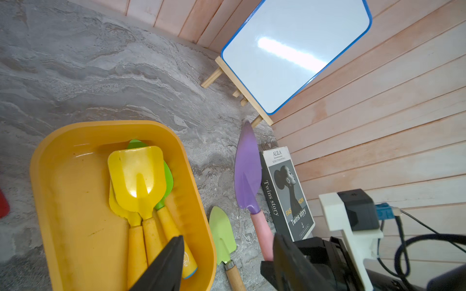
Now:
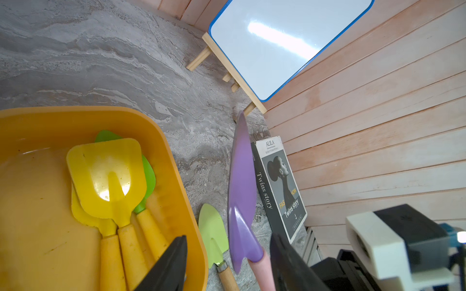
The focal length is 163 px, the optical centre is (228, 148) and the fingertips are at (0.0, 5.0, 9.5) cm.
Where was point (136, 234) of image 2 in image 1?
[156, 227]
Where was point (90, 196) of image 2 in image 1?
[123, 192]
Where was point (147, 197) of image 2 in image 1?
[166, 196]
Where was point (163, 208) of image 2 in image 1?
[179, 207]
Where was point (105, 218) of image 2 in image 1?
[133, 211]
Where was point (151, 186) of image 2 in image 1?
[170, 187]
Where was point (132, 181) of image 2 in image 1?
[155, 181]
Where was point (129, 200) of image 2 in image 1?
[151, 197]
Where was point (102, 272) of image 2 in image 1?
[129, 255]
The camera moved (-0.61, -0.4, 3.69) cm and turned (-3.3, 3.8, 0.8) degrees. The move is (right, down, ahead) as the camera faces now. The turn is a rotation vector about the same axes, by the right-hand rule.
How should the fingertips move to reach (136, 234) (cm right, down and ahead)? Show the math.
Same point in image 1: (156, 227)
Lens distortion: small
With the camera's turn undone = (156, 227) rotated by (3.3, -3.8, -0.8) degrees = (146, 219)
Parallax in y = 219 − 234 = -15 px
Pixels from centre = 219 − 148 = 71 px
Depth = (focal length × move down − pixels from centre × move ahead) / parallax = (163 × (-0.4) − 71 × 3.69) / (-15) = (-65.2 − 261.99) / (-15) = -327.19 / (-15) = 21.8 cm
Right of the camera ≈ -12.3 cm
Down from the camera ≈ 10.8 cm
Offset = (right, down, depth) − fingertips = (-12.3, 10.8, 21.8) − (0.0, 5.0, 9.5) = (-12.3, 5.8, 12.3) cm
If I closed now, would that point be between the fingertips? no
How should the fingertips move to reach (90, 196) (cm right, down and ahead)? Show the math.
Same point in image 1: (123, 192)
Lens distortion: small
With the camera's turn undone = (123, 192) rotated by (3.3, -3.8, -0.8) degrees = (109, 185)
Parallax in x = 109 − 90 = 19 px
Pixels from centre = 109 − 228 = -119 px
Depth = (focal length × move right − pixels from centre × move ahead) / parallax = (163 × (-0.61) − (-119) × 3.69) / 19 = (-99.43 − (-439.11)) / 19 = 339.68 / 19 = 17.9 cm
Right of the camera ≈ -15.1 cm
Down from the camera ≈ 4.9 cm
Offset = (right, down, depth) − fingertips = (-15.1, 4.9, 17.9) − (0.0, 5.0, 9.5) = (-15.1, -0.1, 8.4) cm
If I closed now, would that point be between the fingertips? no
